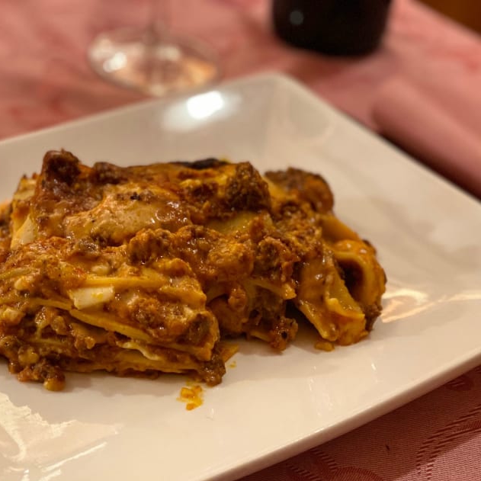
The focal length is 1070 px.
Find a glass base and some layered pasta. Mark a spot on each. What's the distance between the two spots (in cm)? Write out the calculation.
Glass base: at (152, 62), depth ≈ 57.1 cm
Layered pasta: at (158, 272), depth ≈ 37.5 cm
Difference in the image plane ≈ 11.8 cm
Depth difference = 57.1 − 37.5 = 19.6 cm
Total distance = √(difference in the image plane² + depth difference²) = √(11.8² + 19.6²) = 22.9 cm
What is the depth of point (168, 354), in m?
0.37
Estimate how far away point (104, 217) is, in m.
0.38
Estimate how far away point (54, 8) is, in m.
0.62
